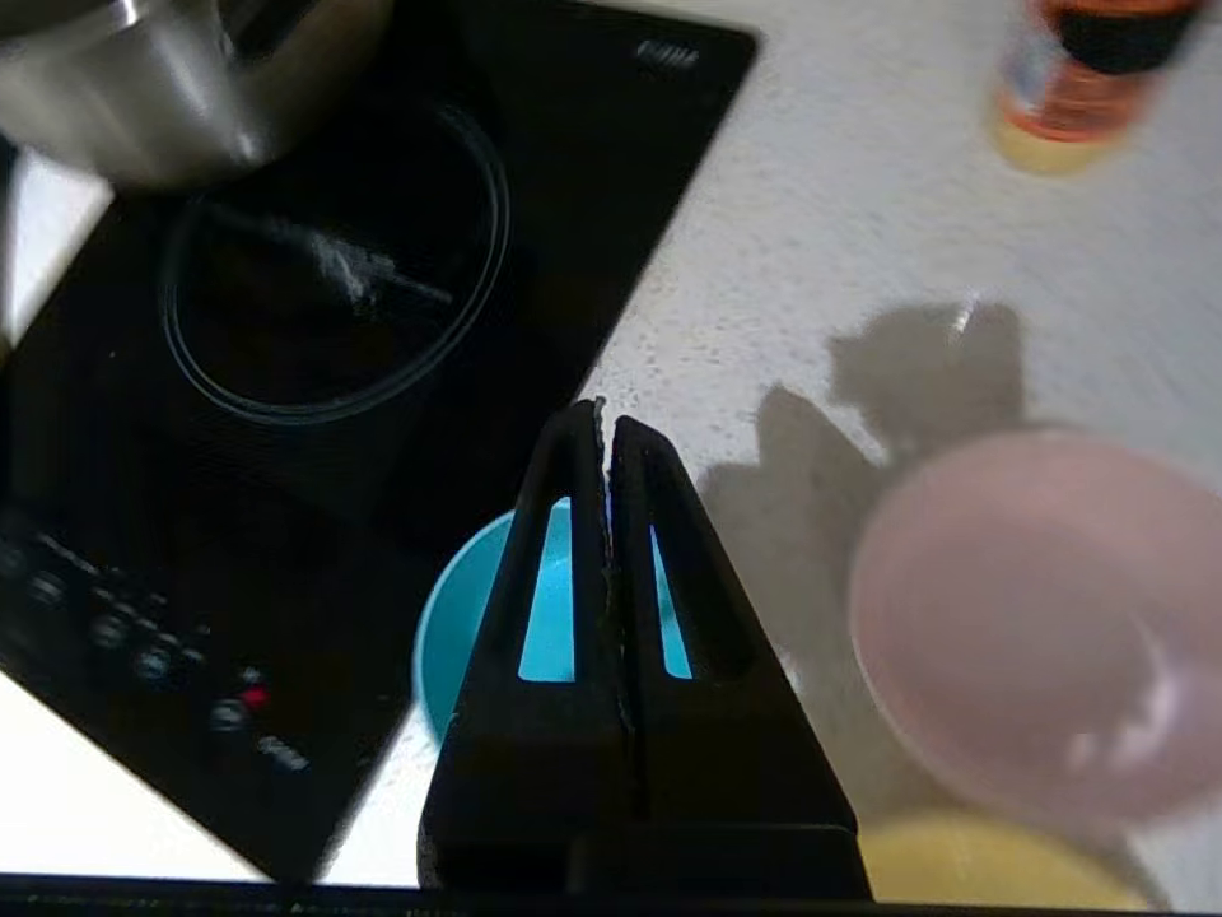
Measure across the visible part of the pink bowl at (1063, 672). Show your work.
Real span ≈ 12.7 cm
Opposite edges: (1013, 818), (1139, 454)
Apparent span = √((1139 − 1013)² + (818 − 454)²) = 385 px
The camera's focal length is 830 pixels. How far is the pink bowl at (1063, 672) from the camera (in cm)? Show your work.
Distance = focal length × real span ÷ apparent span = 830 × 12.7 ÷ 385 = 27.4 cm
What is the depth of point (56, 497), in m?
0.40
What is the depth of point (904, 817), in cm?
28.2
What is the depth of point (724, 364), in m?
0.34
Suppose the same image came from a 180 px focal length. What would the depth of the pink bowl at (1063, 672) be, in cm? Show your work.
Distance = focal length × real span ÷ apparent span = 180 × 12.7 ÷ 385 = 5.9 cm
